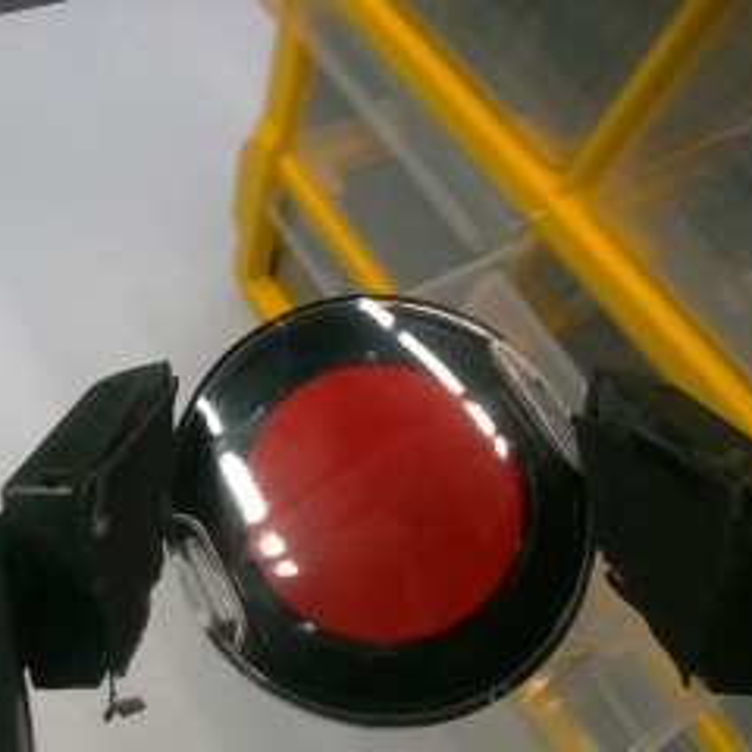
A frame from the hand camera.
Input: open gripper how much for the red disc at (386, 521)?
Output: 3.2 centimeters.
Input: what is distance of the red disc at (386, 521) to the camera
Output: 8.2 centimeters.
